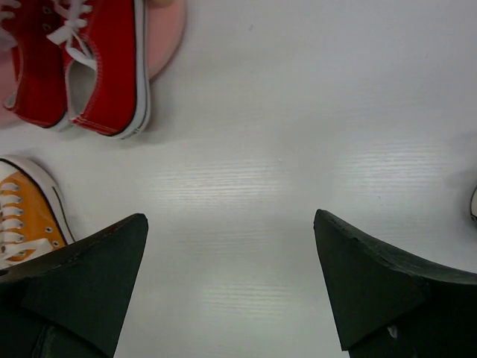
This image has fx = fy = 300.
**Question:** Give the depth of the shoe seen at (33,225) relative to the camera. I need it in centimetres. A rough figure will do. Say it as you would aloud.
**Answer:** thirty-three centimetres

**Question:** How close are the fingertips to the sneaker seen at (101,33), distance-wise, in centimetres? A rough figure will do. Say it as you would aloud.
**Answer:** twenty-three centimetres

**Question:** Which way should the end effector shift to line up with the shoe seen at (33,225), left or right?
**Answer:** left

